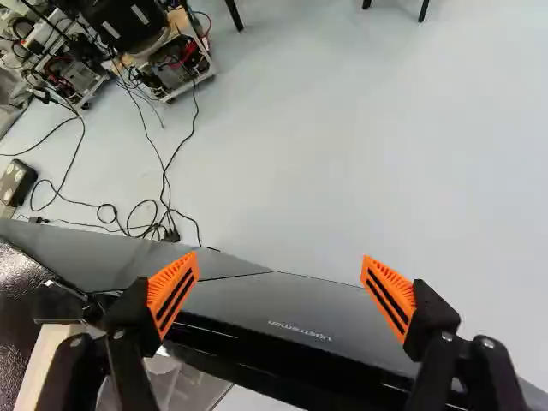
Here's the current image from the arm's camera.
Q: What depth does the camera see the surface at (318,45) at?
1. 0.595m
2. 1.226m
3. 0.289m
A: 2. 1.226m
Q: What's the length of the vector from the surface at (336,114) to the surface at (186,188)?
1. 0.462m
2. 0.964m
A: 2. 0.964m
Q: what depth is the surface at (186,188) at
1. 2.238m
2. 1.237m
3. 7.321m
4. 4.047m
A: 2. 1.237m
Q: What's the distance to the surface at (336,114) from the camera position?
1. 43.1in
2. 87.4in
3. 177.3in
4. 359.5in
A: 1. 43.1in
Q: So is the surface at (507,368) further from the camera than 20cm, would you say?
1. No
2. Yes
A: 1. No
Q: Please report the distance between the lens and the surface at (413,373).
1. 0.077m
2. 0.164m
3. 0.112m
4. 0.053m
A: 2. 0.164m
